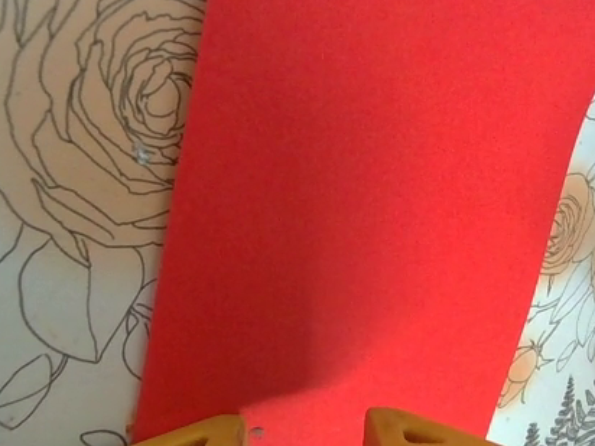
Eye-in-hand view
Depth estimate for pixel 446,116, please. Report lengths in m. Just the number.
0.100
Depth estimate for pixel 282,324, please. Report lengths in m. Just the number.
0.091
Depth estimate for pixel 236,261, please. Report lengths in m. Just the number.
0.083
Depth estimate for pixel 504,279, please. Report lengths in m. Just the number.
0.128
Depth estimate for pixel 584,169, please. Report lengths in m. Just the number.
0.137
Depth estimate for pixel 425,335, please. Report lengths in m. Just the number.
0.116
